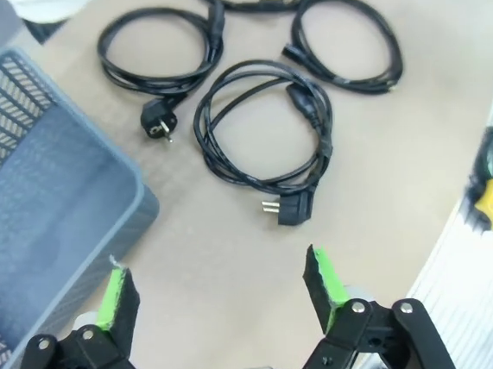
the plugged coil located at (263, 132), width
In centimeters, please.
15.6cm

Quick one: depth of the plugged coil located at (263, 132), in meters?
0.356m

